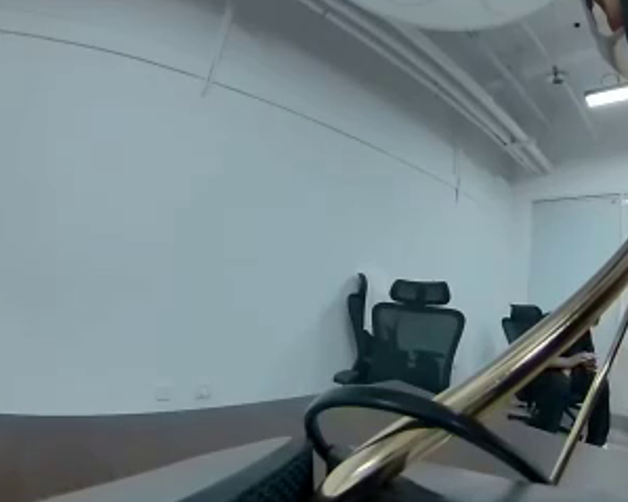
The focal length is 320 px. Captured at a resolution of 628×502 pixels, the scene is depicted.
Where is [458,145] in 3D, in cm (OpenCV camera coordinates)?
(140.7, -104.6, 287.8)

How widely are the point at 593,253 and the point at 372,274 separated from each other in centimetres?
255.1

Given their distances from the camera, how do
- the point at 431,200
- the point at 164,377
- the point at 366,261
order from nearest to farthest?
the point at 164,377 → the point at 366,261 → the point at 431,200

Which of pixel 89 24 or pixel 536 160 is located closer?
pixel 89 24

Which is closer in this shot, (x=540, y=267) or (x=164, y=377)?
(x=164, y=377)

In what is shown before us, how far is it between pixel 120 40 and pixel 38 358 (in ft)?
5.297

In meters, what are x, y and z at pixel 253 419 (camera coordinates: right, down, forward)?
(-0.117, 0.318, 0.547)

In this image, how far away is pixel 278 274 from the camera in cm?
181.8

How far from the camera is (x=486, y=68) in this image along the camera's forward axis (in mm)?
2649

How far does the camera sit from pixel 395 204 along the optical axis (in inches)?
92.63

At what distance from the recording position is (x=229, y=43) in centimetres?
167.9

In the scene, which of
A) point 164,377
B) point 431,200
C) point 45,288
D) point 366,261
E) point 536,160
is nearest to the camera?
point 45,288

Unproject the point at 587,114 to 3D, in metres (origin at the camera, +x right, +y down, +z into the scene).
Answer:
(2.736, -1.439, 2.492)

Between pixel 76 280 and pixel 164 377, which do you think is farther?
pixel 164 377

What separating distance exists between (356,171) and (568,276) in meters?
2.671

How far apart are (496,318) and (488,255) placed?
764 millimetres

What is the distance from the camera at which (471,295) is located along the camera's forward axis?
2.918m

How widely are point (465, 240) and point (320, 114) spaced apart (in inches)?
72.03

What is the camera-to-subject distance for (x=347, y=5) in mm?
1602

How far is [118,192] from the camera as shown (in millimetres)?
1376

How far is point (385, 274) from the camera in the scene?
7.476 feet

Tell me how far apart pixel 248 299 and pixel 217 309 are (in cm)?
18.5

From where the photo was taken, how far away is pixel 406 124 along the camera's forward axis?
2.458 m
